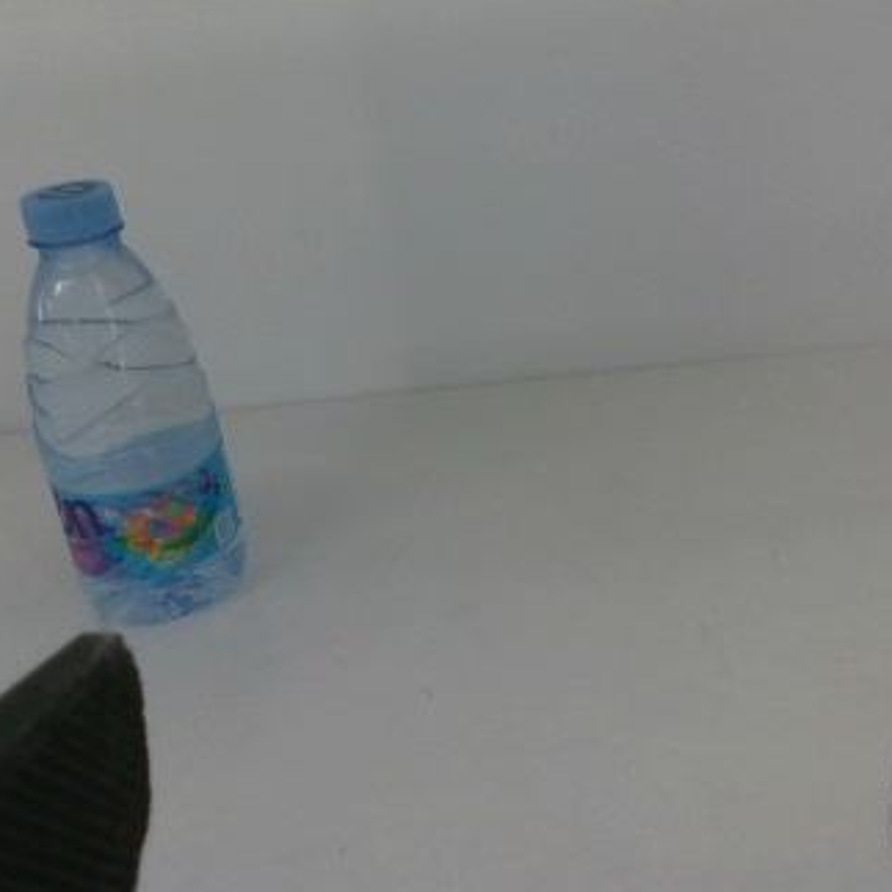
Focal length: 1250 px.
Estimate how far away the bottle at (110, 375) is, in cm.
46.1
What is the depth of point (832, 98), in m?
0.585
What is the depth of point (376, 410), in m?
0.624
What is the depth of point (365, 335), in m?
0.643
